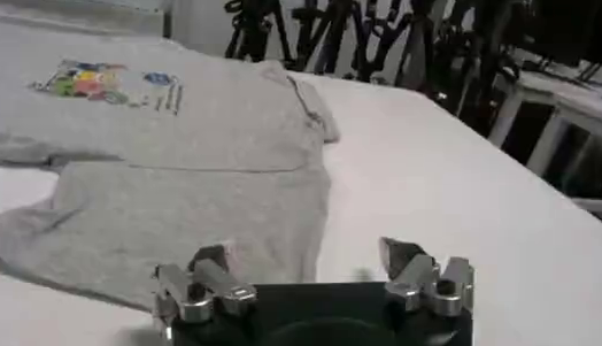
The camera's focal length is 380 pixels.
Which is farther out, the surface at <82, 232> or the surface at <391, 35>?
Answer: The surface at <391, 35>.
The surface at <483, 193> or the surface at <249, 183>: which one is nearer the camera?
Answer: The surface at <249, 183>.
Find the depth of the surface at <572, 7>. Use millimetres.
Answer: Approx. 1299 millimeters.
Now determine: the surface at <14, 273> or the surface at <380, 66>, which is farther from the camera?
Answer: The surface at <380, 66>.
